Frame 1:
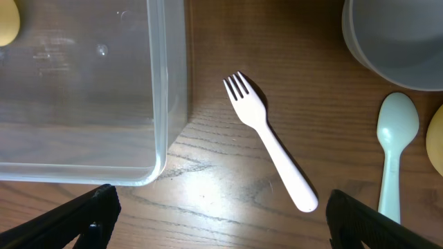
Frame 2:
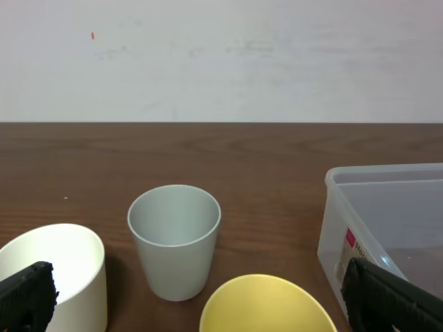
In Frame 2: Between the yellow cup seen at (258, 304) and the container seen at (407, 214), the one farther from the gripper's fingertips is the container.
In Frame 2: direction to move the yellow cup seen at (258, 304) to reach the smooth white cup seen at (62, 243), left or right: left
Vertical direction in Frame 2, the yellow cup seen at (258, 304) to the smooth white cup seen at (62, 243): up.
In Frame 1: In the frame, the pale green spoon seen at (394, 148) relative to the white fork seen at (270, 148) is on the right.
